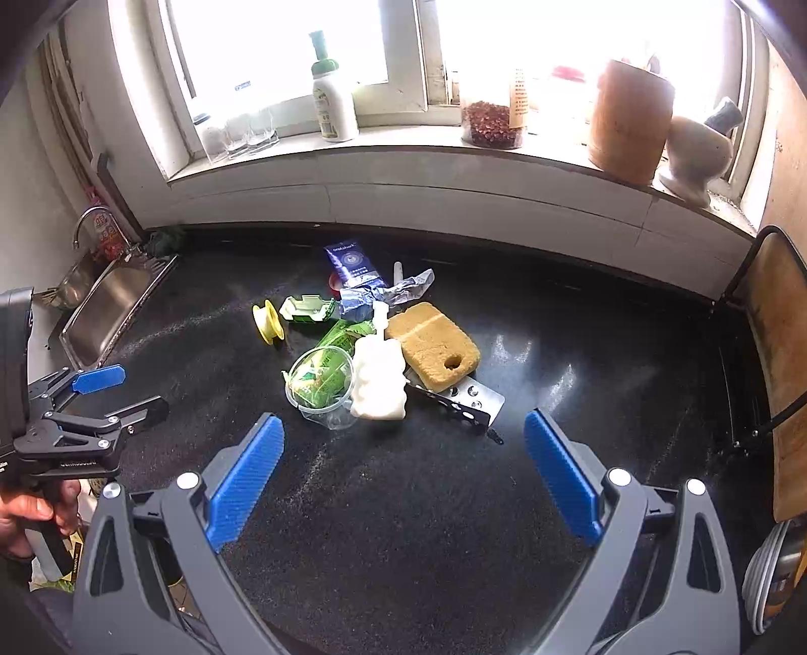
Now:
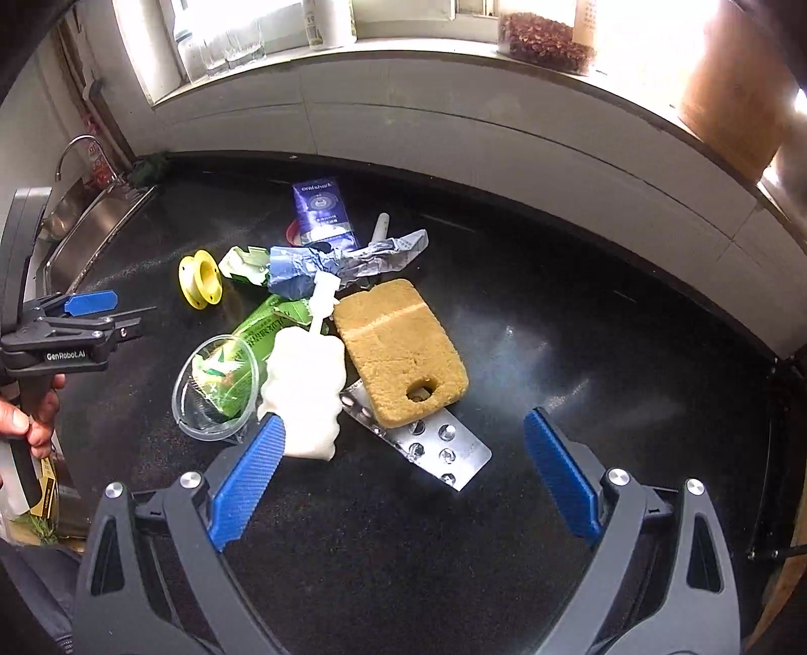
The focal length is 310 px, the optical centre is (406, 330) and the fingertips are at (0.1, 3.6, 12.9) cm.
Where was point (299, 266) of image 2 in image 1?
[361, 299]
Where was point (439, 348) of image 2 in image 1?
[458, 337]
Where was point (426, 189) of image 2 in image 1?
[425, 241]
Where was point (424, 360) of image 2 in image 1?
[450, 345]
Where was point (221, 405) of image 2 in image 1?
[313, 400]
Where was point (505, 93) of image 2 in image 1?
[470, 169]
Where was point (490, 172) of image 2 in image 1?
[466, 223]
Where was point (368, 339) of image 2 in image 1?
[413, 339]
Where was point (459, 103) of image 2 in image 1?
[440, 179]
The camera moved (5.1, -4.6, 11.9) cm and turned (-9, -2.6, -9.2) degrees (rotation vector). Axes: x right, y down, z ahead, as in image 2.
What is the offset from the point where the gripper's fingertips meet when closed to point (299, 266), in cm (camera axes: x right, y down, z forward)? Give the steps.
Match in image 1: (361, 299)
Lens distortion: too large to triangulate
Depth by eye ~ 20.4 cm
Right of the camera ~ -7.4 cm
Down from the camera ~ -4.5 cm
Offset = (right, down, depth) - fingertips = (-7.4, -4.5, 20.4) - (0.1, 3.6, 12.9) = (-7.5, -8.1, 7.5) cm
Between the fingers? no
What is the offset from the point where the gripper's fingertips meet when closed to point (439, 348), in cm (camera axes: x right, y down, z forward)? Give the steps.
Match in image 1: (458, 337)
Lens distortion: small
Corrected for the turn = (458, 337) rotated by (9, 2.6, 9.2) degrees = (475, 298)
Shift in y = 298 - 348 = -50 px
Pixels from centre = 298 - 330 = -32 px
Depth = (focal length * move down - pixels from centre * move ahead) / shift = (310 * (-4.6) - (-32) * 11.9) / (-50) = (-1426 - (-380.8)) / (-50) = -1045.2 / (-50) = 20.9 cm
Right of the camera = (x - centre x) * depth / focal length = (439 - 406) * 20.9 / 310 = 2.2 cm
Down from the camera = (y - centre y) * depth / focal length = (348 - 330) * 20.9 / 310 = 1.2 cm
Offset = (right, down, depth) - fingertips = (2.2, 1.2, 20.9) - (0.1, 3.6, 12.9) = (2.1, -2.4, 8.0) cm
Between the fingers? no
